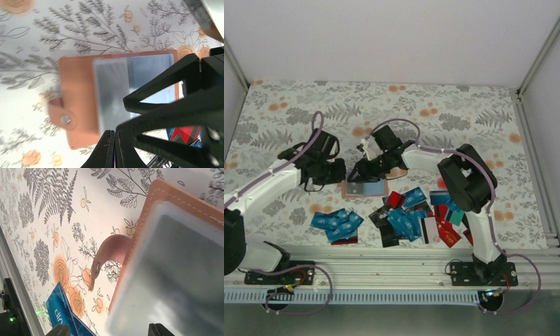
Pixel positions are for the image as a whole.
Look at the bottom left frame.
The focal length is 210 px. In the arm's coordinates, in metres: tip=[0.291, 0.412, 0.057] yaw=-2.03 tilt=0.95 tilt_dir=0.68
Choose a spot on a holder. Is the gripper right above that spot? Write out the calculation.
Holder: pixel (214, 219)
Where the gripper would land: (166, 315)
Error right in the image ≈ 0.026 m
Error up in the image ≈ 0.051 m
Image right, in the arm's axes = (cos(yaw), sin(yaw)) = (cos(-2.03), sin(-2.03)) = (-0.443, -0.896)
Image up, in the arm's axes = (-sin(yaw), cos(yaw)) = (0.896, -0.443)
Move = error right × image right + error up × image up = 0.026 × (-0.443, -0.896) + 0.051 × (0.896, -0.443) = (0.034, -0.046) m
Target = tip + move = (0.291, 0.412) + (0.034, -0.046) = (0.325, 0.366) m
Distance to move = √(0.034² + (-0.046)²) = 0.057 m
Lined up (within 0.02 m)? 0.057 ≥ 0.02, so no
